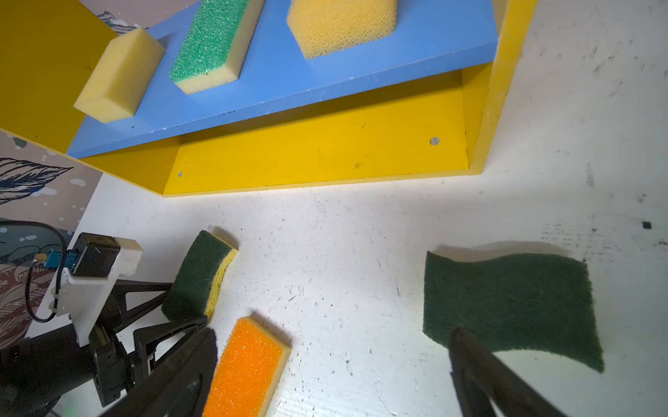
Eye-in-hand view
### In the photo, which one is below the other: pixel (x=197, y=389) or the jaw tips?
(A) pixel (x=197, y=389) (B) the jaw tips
(A) pixel (x=197, y=389)

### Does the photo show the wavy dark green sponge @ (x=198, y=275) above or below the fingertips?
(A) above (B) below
(A) above

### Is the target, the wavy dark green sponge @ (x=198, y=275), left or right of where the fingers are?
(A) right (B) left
(B) left

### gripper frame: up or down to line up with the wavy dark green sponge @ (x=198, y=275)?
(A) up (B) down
(B) down

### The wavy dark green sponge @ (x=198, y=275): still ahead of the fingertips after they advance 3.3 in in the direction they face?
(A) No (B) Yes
(B) Yes

